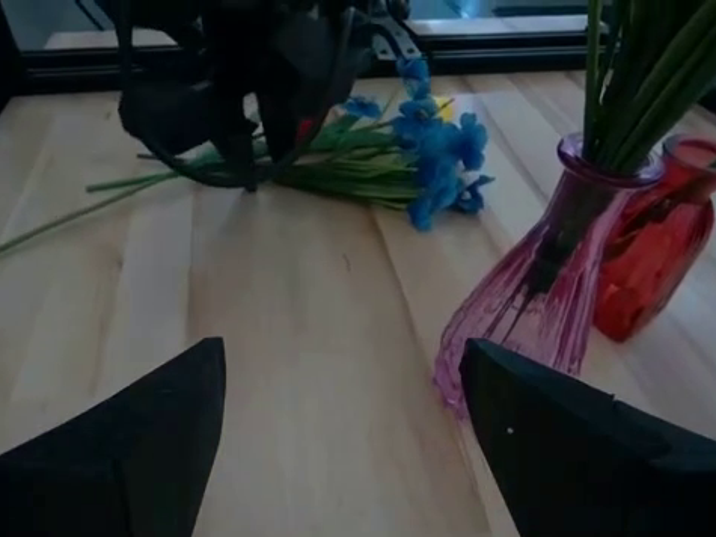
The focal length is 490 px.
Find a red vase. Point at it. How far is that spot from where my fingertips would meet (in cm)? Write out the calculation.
Where the fingertips would meet: pixel (350, 358), depth ≈ 10.9 cm
Red vase: pixel (662, 233), depth ≈ 25.3 cm
Ahead = object depth − fingertip depth = 25.3 − 10.9 = 14.4 cm
Right of the fingertips ≈ 17.8 cm
Down from the fingertips ≈ -4.0 cm
Total distance = √(ahead² + right² + down²) = √(14.4² + 17.8² + (-4.0)²) = 23.2 cm
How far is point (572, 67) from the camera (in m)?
0.56
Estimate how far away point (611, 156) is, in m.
0.16
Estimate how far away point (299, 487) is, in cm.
22.7
